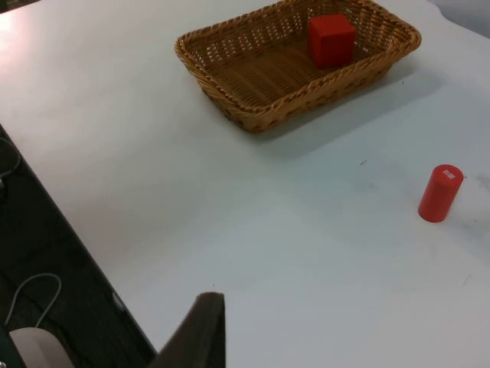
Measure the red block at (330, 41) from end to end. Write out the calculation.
True size ≈ 6.4 cm
Edge pixels: (308, 41), (354, 41)
Size in pixels = 354 − 308 = 46 px
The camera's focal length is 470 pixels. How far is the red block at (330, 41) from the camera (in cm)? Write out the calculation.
Depth = focal length × true size / size in pixels = 470 × 6.4 / 46 = 65.4 cm
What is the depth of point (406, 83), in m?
0.66
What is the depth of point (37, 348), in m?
0.65
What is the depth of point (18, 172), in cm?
168.8
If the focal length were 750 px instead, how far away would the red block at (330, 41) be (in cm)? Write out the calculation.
Depth = focal length × true size / size in pixels = 750 × 6.4 / 46 = 104.3 cm
